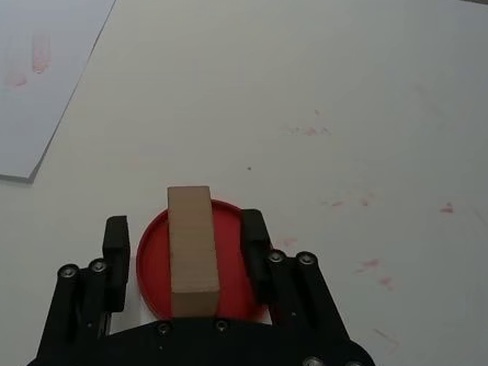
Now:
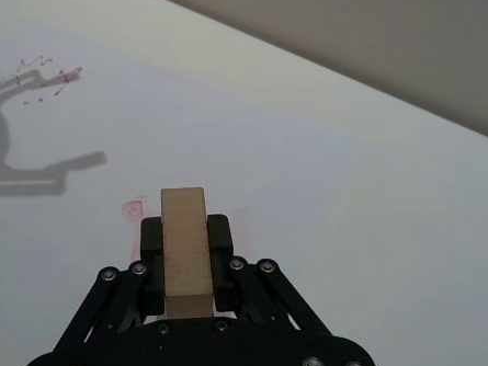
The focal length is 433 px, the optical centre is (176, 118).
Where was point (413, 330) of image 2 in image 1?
[173, 70]
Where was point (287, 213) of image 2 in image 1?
[78, 30]
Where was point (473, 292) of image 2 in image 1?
[210, 41]
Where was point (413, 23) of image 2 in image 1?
out of view
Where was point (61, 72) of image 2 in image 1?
out of view
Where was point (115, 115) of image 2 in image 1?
out of view
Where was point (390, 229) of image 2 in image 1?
[154, 22]
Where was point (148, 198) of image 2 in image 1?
out of view
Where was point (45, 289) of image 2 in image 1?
out of view
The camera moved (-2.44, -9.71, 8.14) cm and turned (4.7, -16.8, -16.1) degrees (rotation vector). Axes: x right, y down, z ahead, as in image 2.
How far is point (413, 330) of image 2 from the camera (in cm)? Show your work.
Same point in image 1: (173, 70)
Lens distortion: small
Without the rotation = (173, 70) rotated by (-4.7, 16.8, 16.1) degrees = (311, 124)
Disparity in y = 124 - 330 = -206 px
Pixels from centre = 124 - 118 = 6 px
Depth = (focal length * move down - pixels from centre * move ahead) / disparity = (433 * (-9.71) - 6 * 8.14) / (-206) = (-4204.43 - 48.84) / (-206) = -4253.27 / (-206) = 20.6 cm
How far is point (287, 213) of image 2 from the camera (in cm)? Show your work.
Same point in image 1: (78, 30)
Lens distortion: small
Without the rotation = (78, 30) rotated by (-4.7, 16.8, 16.1) degrees = (228, 62)
Disparity in y = 62 - 213 = -151 px
Pixels from centre = 62 - 118 = -56 px
Depth = (focal length * move down - pixels from centre * move ahead) / disparity = (433 * (-9.71) - (-56) * 8.14) / (-151) = (-4204.43 - (-455.84)) / (-151) = -3748.59 / (-151) = 24.8 cm
